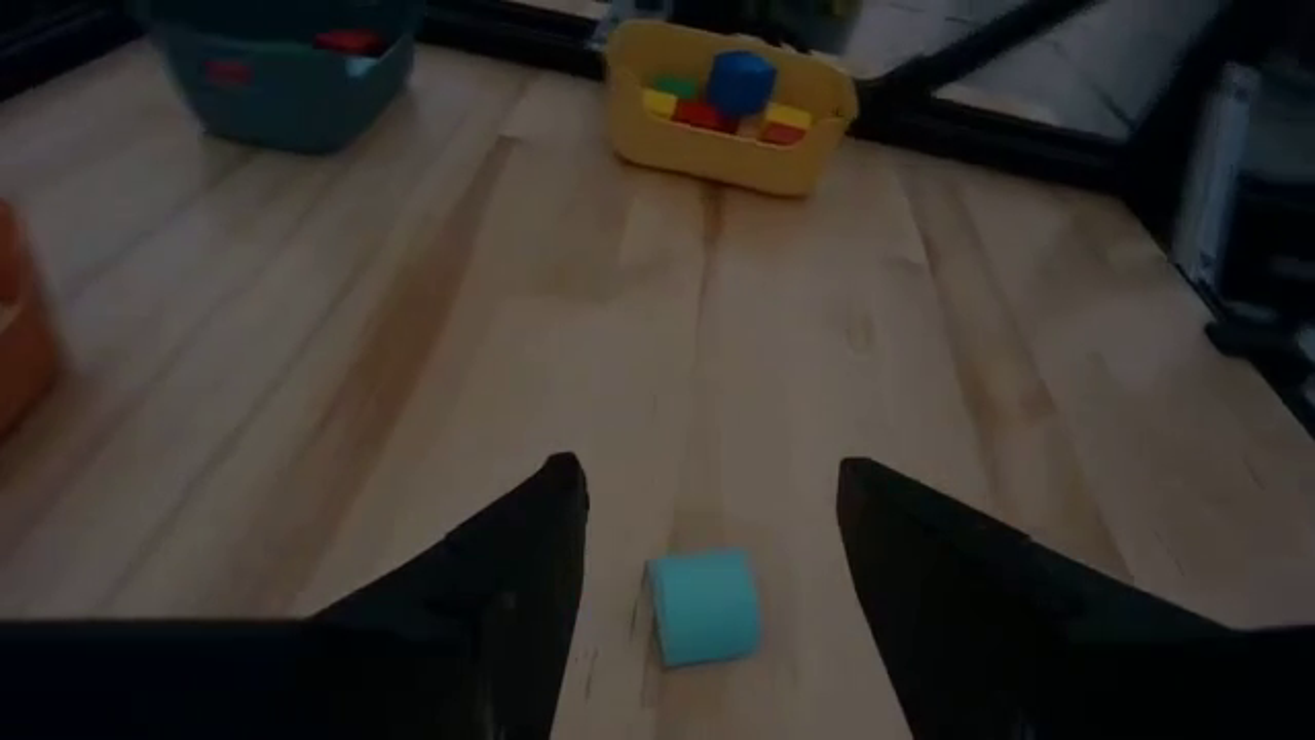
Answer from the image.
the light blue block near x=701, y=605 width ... 3.3 centimetres
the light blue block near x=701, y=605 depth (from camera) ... 20.4 centimetres
